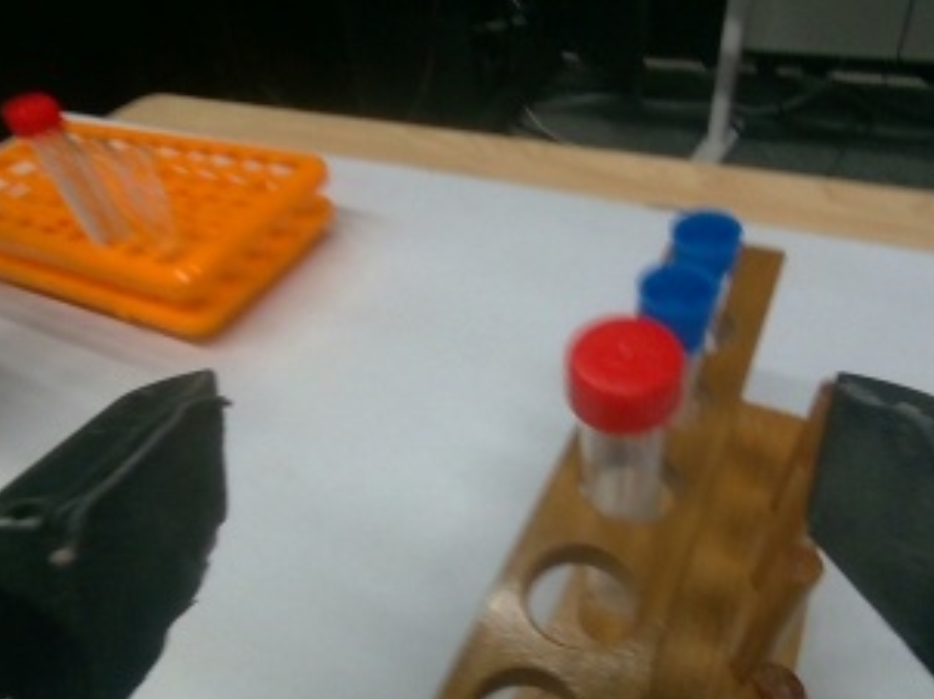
Where would you grab the orange rack near (177,283), its left or right side, to pull it in toward the middle of the image?
Answer:
right
Is more or less of the orange rack near (177,283) found on the photo's right half than on its left half?
Answer:
less
